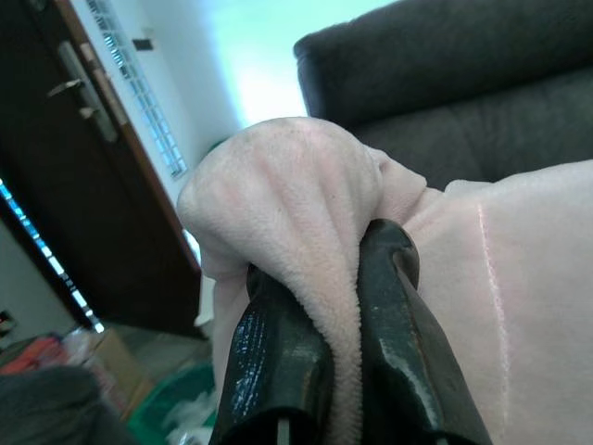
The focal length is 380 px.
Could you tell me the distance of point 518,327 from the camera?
0.088m

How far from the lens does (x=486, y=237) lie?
0.102m

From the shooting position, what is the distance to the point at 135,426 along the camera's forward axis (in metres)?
0.863

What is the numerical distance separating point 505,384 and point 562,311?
0.022m

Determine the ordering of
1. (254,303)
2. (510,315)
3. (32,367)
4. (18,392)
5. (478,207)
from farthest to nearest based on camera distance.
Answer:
(32,367) → (18,392) → (478,207) → (510,315) → (254,303)

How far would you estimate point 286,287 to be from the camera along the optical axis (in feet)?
0.207

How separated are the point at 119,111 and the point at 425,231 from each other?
1.165m

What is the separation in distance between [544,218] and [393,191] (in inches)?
1.59

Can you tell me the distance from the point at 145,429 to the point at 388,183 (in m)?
0.999

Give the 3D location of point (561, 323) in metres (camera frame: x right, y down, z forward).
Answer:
(0.060, 0.024, 0.085)

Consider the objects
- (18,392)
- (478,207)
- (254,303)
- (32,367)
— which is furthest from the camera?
(32,367)

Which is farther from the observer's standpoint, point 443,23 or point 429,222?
point 443,23

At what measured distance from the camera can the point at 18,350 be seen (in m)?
0.933

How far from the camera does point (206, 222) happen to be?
73 millimetres

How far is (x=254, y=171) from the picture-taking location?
2.83 inches

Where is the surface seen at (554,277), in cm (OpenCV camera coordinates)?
(6.2, 1.5, 9.1)

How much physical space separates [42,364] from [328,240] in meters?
1.055

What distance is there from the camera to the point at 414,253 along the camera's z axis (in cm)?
8.1

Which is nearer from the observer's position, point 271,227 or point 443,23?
point 271,227

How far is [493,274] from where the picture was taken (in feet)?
0.316

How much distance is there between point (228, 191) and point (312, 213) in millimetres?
17

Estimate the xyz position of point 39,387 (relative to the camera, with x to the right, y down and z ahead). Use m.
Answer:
(-0.423, 0.277, 0.607)

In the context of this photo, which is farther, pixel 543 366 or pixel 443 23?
pixel 443 23
